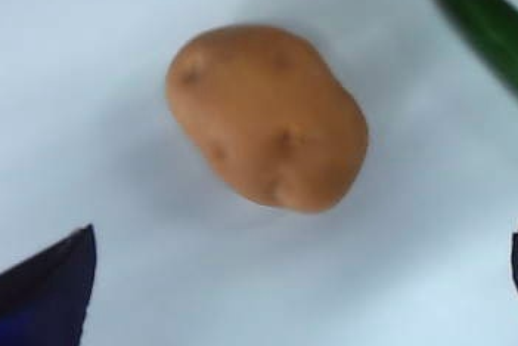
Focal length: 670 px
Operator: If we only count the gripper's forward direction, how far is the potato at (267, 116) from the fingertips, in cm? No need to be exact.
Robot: 12cm
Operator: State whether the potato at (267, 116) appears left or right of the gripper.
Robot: Left
